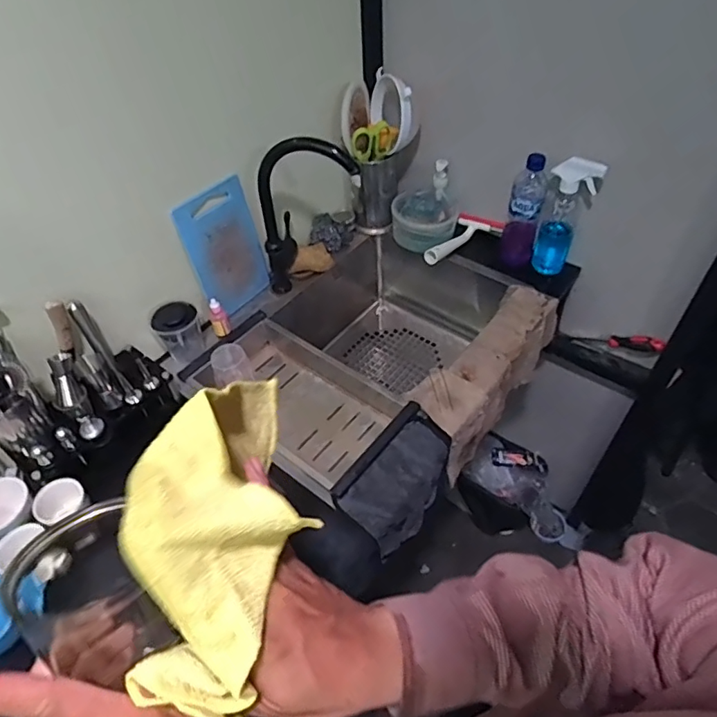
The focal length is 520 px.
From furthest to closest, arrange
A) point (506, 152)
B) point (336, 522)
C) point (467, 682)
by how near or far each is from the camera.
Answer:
point (506, 152) > point (336, 522) > point (467, 682)

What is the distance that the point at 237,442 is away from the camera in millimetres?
379

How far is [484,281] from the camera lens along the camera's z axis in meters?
1.058

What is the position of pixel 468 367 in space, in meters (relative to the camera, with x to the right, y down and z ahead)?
(0.189, 0.015, 0.889)

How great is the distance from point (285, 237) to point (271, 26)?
0.361 metres

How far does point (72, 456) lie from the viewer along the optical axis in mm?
769

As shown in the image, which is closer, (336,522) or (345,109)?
(336,522)

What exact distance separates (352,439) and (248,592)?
1.982 ft

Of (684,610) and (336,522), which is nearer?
(684,610)

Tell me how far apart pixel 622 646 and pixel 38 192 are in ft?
3.042

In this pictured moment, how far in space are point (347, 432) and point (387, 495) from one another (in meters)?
0.166

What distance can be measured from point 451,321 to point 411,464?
19.71 inches

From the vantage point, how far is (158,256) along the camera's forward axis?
36.89 inches

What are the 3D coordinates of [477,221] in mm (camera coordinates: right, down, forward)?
(254, -291, 1103)

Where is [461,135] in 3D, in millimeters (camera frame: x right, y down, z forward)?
(257, -556, 1296)

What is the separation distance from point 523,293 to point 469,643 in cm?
77.2

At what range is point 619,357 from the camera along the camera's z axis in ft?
3.708

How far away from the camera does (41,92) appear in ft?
2.631

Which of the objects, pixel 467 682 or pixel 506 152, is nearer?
pixel 467 682

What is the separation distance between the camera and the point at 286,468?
0.785m

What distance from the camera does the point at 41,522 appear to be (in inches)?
27.77

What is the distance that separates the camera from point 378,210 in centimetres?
113.3

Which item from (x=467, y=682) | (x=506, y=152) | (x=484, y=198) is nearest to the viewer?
(x=467, y=682)
